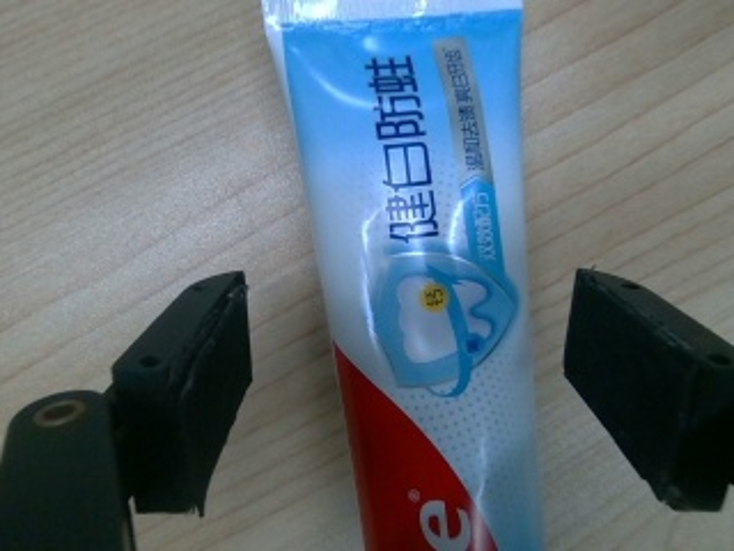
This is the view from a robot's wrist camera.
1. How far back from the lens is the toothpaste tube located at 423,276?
4.0 in
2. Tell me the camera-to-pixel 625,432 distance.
3.3 in
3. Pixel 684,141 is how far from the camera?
4.8 in
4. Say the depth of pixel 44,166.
4.8 in
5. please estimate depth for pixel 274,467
5.0 in
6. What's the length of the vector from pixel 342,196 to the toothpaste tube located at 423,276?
0.9 in
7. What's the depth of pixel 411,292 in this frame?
4.0 in
